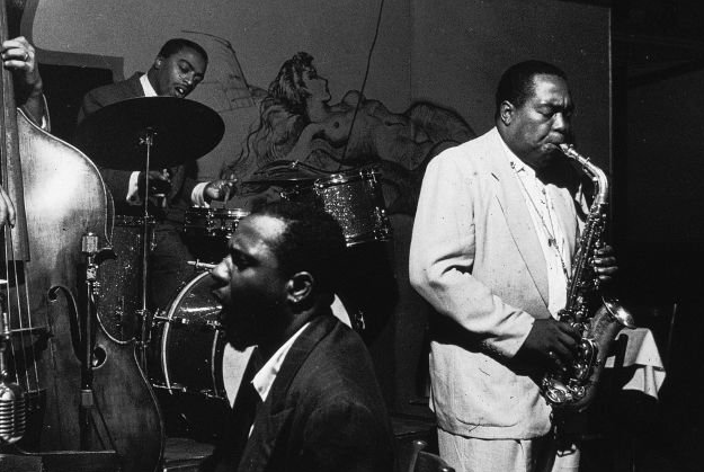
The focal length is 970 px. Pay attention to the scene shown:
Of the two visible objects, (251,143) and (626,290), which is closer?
(251,143)

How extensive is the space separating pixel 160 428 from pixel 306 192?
1.09m

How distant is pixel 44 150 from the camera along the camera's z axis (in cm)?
270

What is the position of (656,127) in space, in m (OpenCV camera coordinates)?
(1.73, -0.61, 5.55)

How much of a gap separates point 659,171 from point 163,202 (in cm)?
312

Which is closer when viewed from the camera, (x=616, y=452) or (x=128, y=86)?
(x=128, y=86)

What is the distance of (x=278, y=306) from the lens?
1979mm

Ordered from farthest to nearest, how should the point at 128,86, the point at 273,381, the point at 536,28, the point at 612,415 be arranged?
1. the point at 612,415
2. the point at 536,28
3. the point at 128,86
4. the point at 273,381

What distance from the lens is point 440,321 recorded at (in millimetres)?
2770

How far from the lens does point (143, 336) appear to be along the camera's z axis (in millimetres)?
3030

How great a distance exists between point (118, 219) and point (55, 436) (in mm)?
723

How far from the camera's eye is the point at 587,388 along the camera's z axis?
9.59 ft

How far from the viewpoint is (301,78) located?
11.8ft

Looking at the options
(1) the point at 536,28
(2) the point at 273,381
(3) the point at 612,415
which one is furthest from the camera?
(3) the point at 612,415

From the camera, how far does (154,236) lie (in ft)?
10.9

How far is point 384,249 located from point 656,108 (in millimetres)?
2377

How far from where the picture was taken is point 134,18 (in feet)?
10.8

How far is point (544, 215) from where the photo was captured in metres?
2.85

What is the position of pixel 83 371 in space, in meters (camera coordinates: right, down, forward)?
(-0.76, 0.38, 2.73)

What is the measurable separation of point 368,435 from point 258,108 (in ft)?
6.74

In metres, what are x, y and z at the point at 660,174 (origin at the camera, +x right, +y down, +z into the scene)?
(1.70, -0.34, 5.39)

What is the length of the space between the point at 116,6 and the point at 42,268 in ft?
3.38

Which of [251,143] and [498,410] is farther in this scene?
[251,143]
